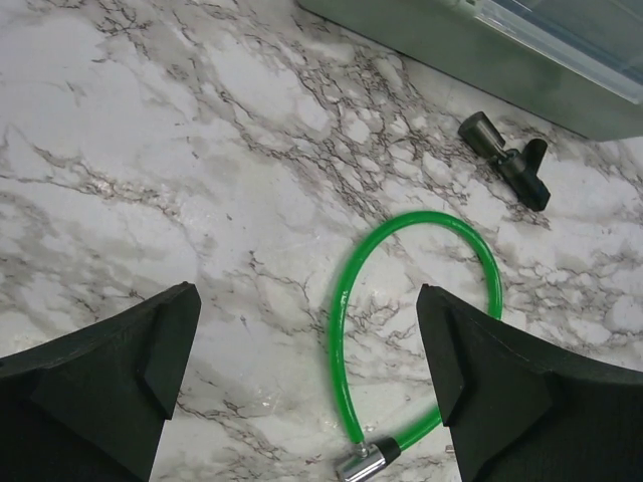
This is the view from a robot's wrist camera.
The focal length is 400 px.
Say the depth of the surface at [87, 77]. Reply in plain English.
From the viewpoint of this photo, the surface at [87, 77] is 27.8 centimeters away.
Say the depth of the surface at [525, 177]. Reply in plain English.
From the viewpoint of this photo, the surface at [525, 177] is 39.5 centimeters away.
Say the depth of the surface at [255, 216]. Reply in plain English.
From the viewpoint of this photo, the surface at [255, 216] is 32.1 centimeters away.
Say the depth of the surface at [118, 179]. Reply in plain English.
From the viewpoint of this photo, the surface at [118, 179] is 28.4 centimeters away.
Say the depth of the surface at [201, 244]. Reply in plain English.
From the viewpoint of this photo, the surface at [201, 244] is 30.5 centimeters away.
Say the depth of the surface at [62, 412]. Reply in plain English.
From the viewpoint of this photo, the surface at [62, 412] is 7.2 centimeters away.
